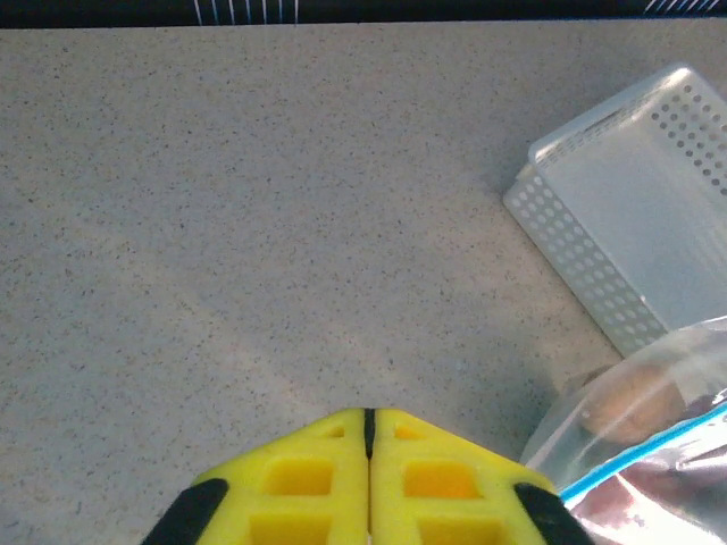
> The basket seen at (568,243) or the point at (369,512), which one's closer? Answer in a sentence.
Depth-wise, of the point at (369,512) and the basket seen at (568,243), the nearer is the point at (369,512).
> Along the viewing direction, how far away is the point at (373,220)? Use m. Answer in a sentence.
The range from the camera to the point at (373,220) is 0.448 m.
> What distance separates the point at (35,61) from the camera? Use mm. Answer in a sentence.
The z-distance from the camera to the point at (35,61) is 448 mm.
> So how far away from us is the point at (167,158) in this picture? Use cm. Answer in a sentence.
The z-distance from the camera to the point at (167,158) is 43.6 cm.
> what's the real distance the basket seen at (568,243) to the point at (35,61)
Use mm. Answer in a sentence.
The point at (35,61) lies at a distance from the basket seen at (568,243) of about 561 mm.
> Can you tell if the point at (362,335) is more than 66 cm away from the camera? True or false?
false
